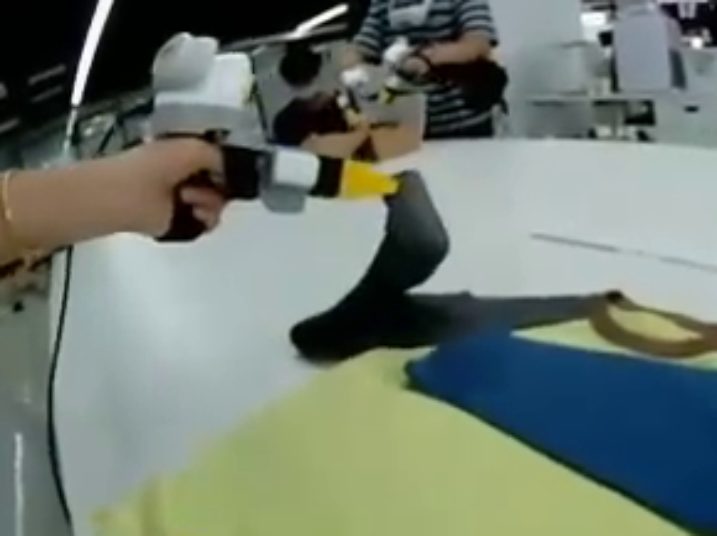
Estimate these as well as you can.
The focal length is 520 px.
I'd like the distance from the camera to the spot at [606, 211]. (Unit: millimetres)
Depth: 630 millimetres.
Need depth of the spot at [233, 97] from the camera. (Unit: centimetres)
33.3 centimetres, roughly.
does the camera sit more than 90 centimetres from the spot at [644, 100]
Yes.
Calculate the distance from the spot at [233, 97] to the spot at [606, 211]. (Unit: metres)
It comes to 0.507 metres.
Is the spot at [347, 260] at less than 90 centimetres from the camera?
Yes.
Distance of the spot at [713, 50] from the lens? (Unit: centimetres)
Roughly 187.8 centimetres from the viewpoint.
